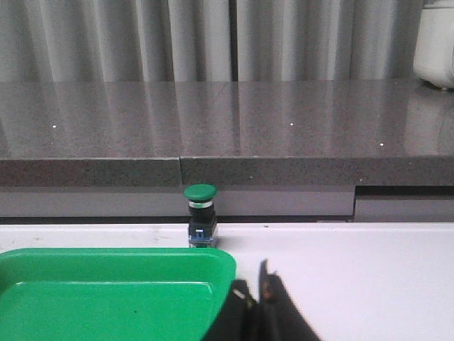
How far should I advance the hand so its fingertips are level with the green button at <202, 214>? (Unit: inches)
about 13.4in
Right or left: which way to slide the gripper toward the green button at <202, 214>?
left
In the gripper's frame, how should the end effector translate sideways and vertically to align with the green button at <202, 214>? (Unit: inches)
2.3in left, 4.6in down
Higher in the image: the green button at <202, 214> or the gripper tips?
the green button at <202, 214>
